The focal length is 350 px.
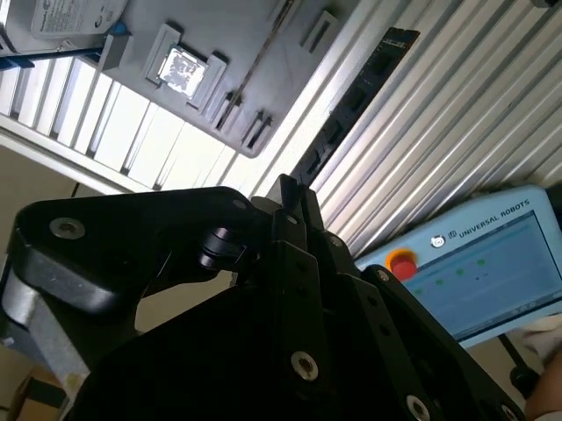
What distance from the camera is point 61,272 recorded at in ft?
0.21

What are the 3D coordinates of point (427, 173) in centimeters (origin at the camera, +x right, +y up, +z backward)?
(16.8, 4.2, -39.6)

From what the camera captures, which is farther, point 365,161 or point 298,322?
point 365,161

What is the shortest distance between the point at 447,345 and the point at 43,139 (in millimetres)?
423

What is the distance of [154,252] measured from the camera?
7.8cm

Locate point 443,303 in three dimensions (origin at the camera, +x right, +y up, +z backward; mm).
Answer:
(215, -125, -457)

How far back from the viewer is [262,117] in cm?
35.2

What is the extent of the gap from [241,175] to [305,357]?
1.118ft

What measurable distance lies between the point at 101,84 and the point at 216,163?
137mm

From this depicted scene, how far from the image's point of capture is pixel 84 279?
0.209 feet

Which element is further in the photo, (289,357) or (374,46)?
(374,46)

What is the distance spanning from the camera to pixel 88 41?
0.27 metres

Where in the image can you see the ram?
(351, 97)

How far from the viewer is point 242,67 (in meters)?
0.33

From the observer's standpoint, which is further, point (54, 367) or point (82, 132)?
point (82, 132)

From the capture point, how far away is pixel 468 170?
1.297 ft

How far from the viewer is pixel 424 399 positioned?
0.07 m

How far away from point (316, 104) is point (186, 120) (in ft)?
0.44
